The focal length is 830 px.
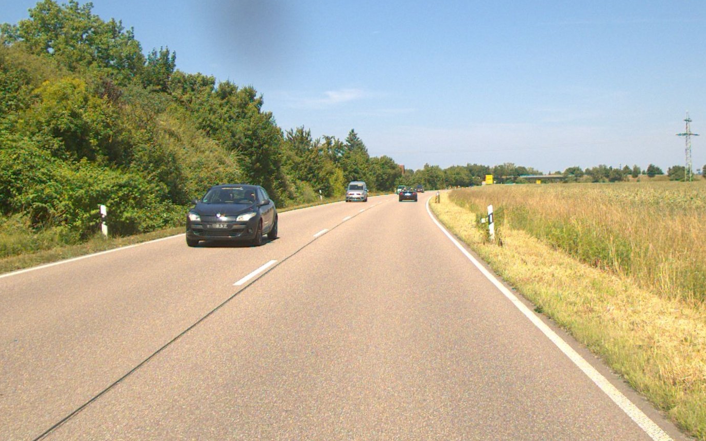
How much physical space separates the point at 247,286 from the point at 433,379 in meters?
6.17

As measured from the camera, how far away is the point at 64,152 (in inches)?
1068

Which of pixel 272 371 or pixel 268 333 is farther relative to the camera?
pixel 268 333

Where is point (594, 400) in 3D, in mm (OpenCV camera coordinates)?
(1745, 1237, 5969)

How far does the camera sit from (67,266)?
15.6 metres

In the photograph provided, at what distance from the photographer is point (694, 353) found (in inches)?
280

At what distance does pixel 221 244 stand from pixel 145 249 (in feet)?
7.47

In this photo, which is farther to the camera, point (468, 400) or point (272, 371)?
point (272, 371)

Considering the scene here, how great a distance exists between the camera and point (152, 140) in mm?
36615

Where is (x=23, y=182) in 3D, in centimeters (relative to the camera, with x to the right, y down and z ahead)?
(-932, -103, 2413)

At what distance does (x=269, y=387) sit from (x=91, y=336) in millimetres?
2852

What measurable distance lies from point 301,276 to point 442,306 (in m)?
3.90

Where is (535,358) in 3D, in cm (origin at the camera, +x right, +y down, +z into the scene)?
(162, 117, 736)

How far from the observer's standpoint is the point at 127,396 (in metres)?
6.16

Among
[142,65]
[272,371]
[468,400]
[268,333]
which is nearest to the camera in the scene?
[468,400]

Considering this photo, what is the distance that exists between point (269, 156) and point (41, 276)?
47347 mm

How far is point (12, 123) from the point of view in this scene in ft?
90.9

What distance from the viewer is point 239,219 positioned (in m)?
21.2

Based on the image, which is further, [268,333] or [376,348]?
[268,333]

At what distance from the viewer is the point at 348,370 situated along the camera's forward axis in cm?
693

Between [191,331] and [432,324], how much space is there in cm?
258

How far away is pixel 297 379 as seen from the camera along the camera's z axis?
22.0 feet

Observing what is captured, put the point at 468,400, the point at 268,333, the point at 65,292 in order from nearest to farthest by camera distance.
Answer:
1. the point at 468,400
2. the point at 268,333
3. the point at 65,292
